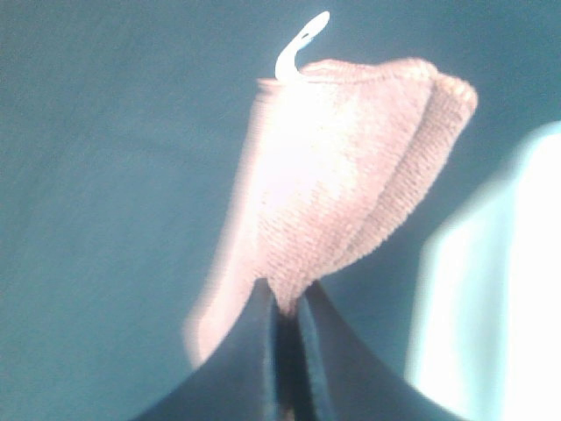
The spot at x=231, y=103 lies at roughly 525mm from the camera.
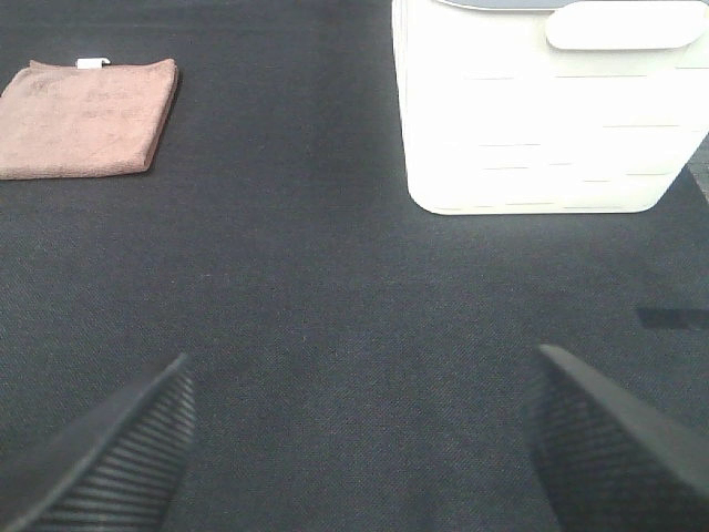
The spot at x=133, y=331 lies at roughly 394mm from the camera.
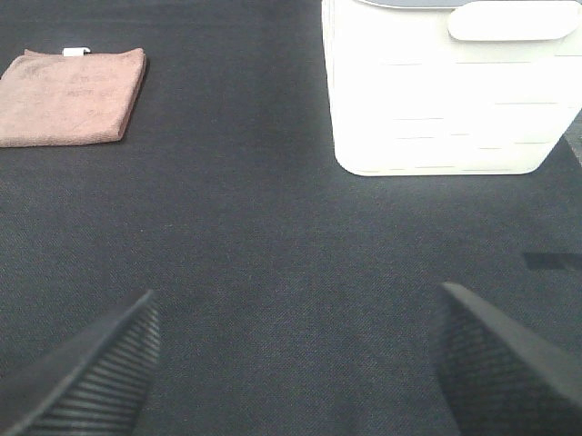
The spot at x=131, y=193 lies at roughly 454mm from the camera.
